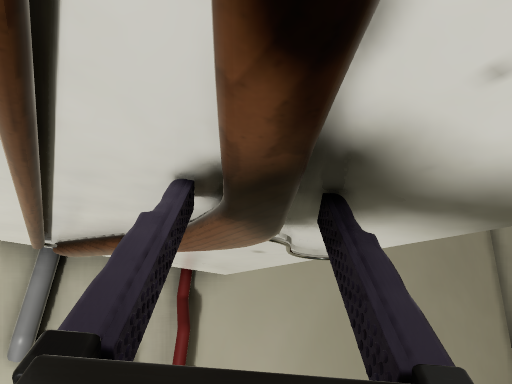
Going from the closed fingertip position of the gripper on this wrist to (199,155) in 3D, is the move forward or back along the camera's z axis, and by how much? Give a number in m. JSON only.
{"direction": "back", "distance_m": 0.029}

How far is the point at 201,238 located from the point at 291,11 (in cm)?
18.6

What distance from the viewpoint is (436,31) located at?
74 millimetres

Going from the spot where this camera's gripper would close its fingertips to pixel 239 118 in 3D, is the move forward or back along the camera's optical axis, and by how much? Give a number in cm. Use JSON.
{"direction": "back", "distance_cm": 8.0}

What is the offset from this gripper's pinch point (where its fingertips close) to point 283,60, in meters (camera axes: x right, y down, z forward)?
(0.005, -0.031, -0.102)

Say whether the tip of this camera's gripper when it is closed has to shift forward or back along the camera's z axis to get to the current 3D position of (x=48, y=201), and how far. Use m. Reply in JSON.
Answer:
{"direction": "forward", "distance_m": 0.051}

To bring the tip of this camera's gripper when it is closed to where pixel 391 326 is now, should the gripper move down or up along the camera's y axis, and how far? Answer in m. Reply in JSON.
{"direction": "down", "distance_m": 0.031}

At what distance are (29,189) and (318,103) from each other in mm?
152

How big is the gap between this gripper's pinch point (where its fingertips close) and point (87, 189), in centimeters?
10.0

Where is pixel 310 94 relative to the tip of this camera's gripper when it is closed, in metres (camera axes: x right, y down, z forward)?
(0.012, -0.027, -0.092)

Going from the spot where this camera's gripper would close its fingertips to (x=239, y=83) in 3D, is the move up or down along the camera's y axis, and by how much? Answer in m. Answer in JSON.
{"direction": "up", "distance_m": 0.029}

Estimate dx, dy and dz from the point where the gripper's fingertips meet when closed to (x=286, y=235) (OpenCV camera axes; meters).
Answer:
(0.023, 0.029, 0.085)

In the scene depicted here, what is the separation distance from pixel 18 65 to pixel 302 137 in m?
0.073

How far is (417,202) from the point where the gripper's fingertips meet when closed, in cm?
8.2

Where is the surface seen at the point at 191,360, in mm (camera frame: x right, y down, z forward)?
(-93, 244, 479)

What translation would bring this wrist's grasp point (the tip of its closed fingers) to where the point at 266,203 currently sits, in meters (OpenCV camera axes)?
(0.004, 0.000, -0.021)

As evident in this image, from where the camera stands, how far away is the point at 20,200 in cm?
18.1

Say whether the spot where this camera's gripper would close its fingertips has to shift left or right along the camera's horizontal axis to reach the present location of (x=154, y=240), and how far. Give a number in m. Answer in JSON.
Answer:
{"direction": "left", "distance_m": 0.035}

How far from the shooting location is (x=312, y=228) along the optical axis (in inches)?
9.03

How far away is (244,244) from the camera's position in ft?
0.757
